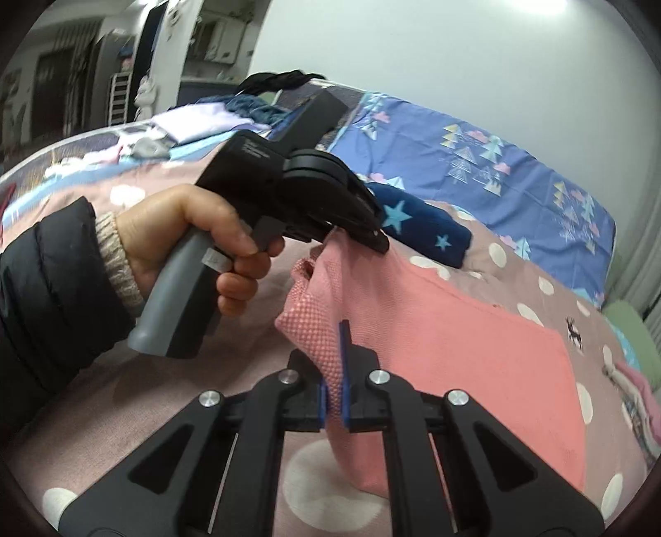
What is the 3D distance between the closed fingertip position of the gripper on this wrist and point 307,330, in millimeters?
42

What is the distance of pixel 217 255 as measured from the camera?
0.441 feet

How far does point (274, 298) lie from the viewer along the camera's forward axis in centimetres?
23.1

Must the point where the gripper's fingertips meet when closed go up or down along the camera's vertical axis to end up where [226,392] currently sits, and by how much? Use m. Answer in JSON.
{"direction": "down", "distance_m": 0.051}

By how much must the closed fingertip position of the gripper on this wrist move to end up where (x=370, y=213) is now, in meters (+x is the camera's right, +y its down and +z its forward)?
(0.025, -0.069, 0.039)

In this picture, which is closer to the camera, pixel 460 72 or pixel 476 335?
pixel 476 335

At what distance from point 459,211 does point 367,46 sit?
110.8cm

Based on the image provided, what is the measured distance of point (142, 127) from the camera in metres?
0.56

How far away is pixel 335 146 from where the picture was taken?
1008mm

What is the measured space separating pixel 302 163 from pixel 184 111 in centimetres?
88.7

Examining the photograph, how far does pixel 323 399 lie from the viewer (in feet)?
0.24

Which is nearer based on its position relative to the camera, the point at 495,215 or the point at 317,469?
the point at 317,469

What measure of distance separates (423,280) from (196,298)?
0.25 metres

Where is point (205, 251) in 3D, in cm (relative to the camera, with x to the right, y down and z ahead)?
(-7.1, -0.6, 13.0)

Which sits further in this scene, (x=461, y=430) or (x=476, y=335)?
(x=476, y=335)

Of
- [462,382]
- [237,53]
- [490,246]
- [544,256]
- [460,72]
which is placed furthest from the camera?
[237,53]

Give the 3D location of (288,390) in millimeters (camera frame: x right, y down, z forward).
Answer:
(-14, 41, 73)

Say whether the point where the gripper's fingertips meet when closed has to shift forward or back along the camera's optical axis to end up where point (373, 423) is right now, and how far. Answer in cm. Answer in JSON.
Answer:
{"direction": "back", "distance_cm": 6.4}

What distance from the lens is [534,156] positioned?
2.663 feet

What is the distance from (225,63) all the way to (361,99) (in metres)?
3.22

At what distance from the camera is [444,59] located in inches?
35.42

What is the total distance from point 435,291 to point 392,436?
257mm

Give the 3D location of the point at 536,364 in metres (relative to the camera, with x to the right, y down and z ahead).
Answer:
(0.255, 0.128, 0.222)

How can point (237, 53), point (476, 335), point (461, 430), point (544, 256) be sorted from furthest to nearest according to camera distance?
1. point (237, 53)
2. point (544, 256)
3. point (476, 335)
4. point (461, 430)

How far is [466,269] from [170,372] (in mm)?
611

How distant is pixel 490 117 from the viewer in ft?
3.01

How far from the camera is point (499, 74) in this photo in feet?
2.65
